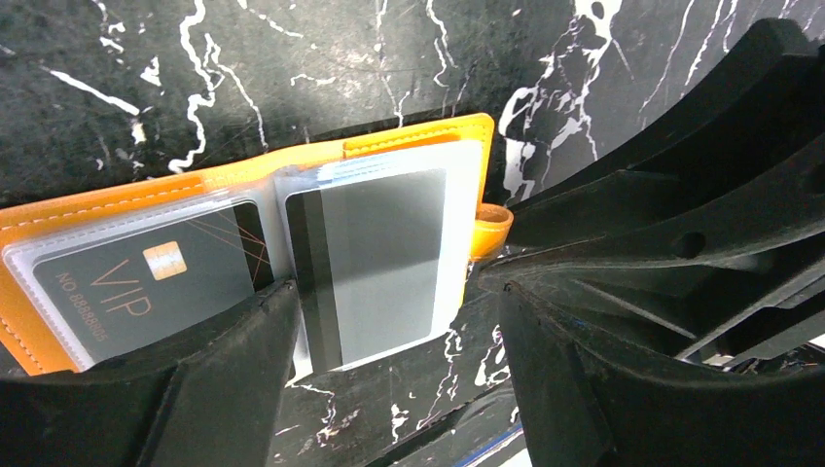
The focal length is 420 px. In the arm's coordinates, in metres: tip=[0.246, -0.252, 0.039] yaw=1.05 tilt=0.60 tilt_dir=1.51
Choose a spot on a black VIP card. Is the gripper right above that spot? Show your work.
Black VIP card: at (141, 286)
Where the gripper would land: (386, 274)
Gap right in the image ≈ -0.073 m
Gap up in the image ≈ 0.023 m (as if seen from straight overhead; perspective puts the point's pixel below the landing spot)
Image right, in the arm's axes = (cos(yaw), sin(yaw)) = (cos(1.05), sin(1.05)) = (0.498, 0.867)
Image up, in the arm's axes = (-sin(yaw), cos(yaw)) = (-0.867, 0.498)
Move = gap right × image right + gap up × image up = -0.073 × (0.498, 0.867) + 0.023 × (-0.867, 0.498) = (-0.056, -0.052) m
New position = tip + move = (0.246, -0.252) + (-0.056, -0.052) = (0.190, -0.304) m
Length of the move = √((-0.056)² + (-0.052)²) = 0.076 m
Lined up (within 0.02 m)? 0.076 ≥ 0.02, so no
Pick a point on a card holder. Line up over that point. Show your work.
Card holder: at (32, 221)
Where the gripper would land: (386, 274)
Gap right in the image ≈ -0.090 m
Gap up in the image ≈ 0.045 m
Image right, in the arm's axes = (cos(yaw), sin(yaw)) = (cos(1.05), sin(1.05)) = (0.498, 0.867)
Image up, in the arm's axes = (-sin(yaw), cos(yaw)) = (-0.867, 0.498)
Move = gap right × image right + gap up × image up = -0.090 × (0.498, 0.867) + 0.045 × (-0.867, 0.498) = (-0.084, -0.056) m
New position = tip + move = (0.246, -0.252) + (-0.084, -0.056) = (0.162, -0.308) m
Length of the move = √((-0.084)² + (-0.056)²) = 0.101 m
Lined up before the move (within 0.02 m)? 0.101 ≥ 0.02, so no
